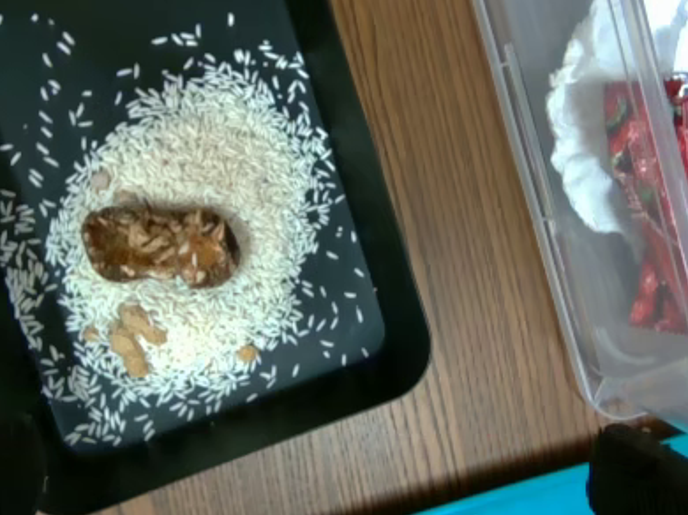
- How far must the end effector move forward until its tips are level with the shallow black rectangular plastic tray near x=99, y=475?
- 121 mm along the approach axis.
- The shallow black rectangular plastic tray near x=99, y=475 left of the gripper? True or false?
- true
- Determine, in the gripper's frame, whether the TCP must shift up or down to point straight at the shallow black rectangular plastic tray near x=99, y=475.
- Move the gripper down.
